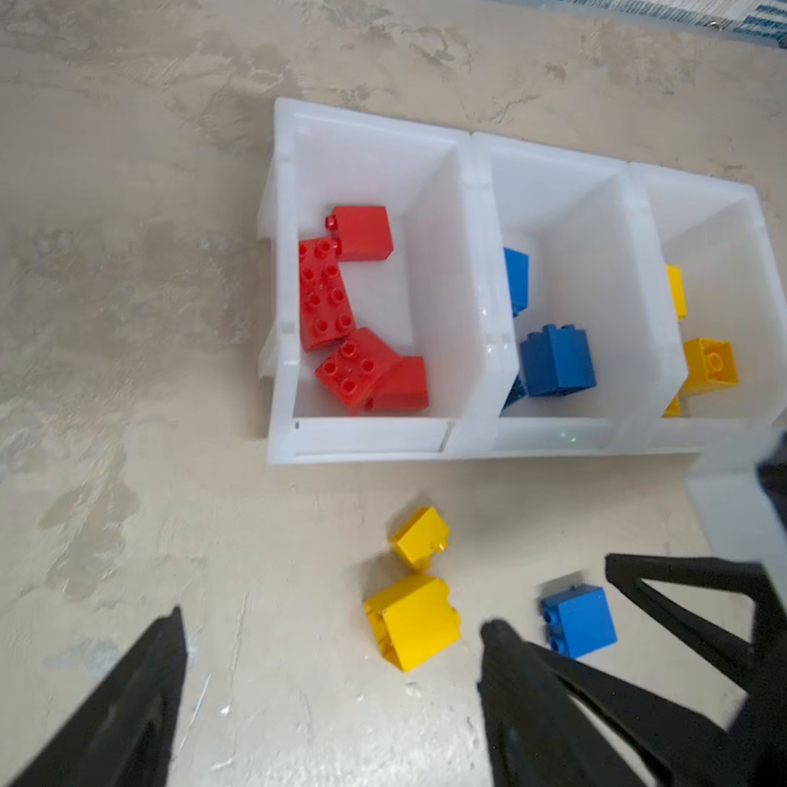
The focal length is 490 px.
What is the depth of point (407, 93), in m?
0.399
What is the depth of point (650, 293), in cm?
30.8
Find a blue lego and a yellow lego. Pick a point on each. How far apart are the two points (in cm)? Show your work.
Blue lego: at (573, 610), depth ≈ 31.0 cm
Yellow lego: at (424, 537), depth ≈ 29.4 cm
Offset in the image plane ≈ 10.9 cm
Depth offset = 31.0 - 29.4 = 1.6 cm
Straight-line distance = sqrt(offset in the image plane^2 + depth offset^2) = sqrt(10.9^2 + 1.6^2) = 11.0 cm
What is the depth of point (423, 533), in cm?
29.5
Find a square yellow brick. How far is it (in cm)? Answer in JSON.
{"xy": [709, 356], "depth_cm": 36.2}
